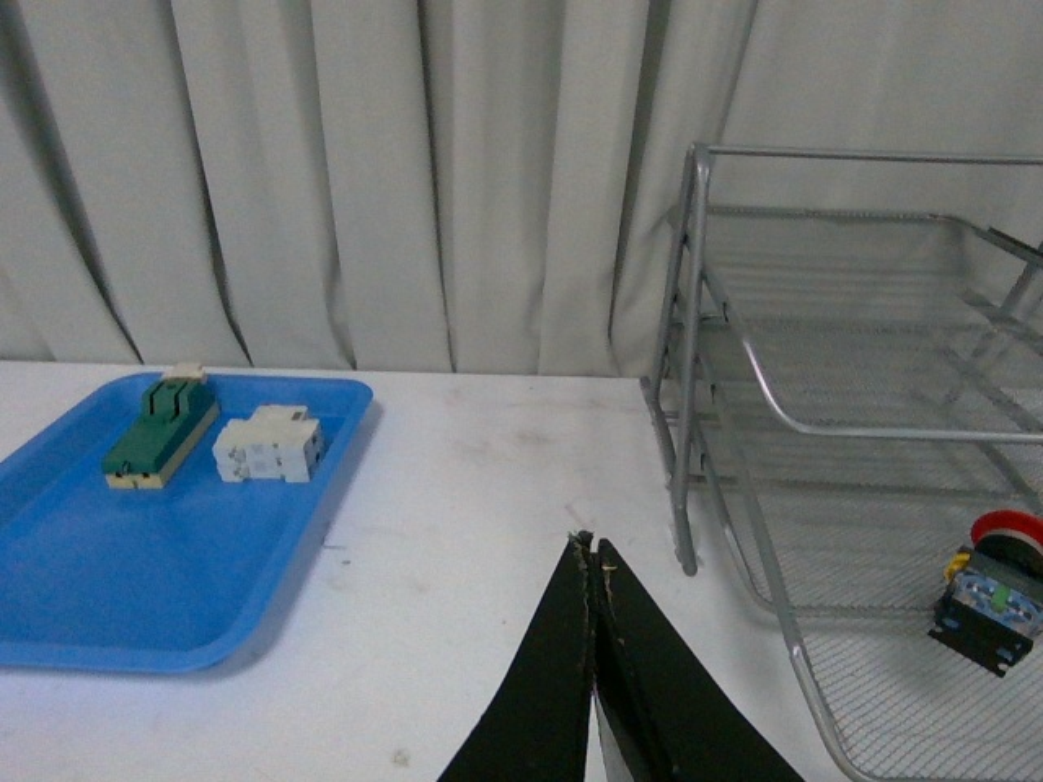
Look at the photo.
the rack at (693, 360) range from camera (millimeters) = 444
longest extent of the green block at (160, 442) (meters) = 0.12
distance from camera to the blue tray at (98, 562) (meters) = 0.46
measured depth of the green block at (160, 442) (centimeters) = 53
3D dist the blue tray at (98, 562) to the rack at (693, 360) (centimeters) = 45
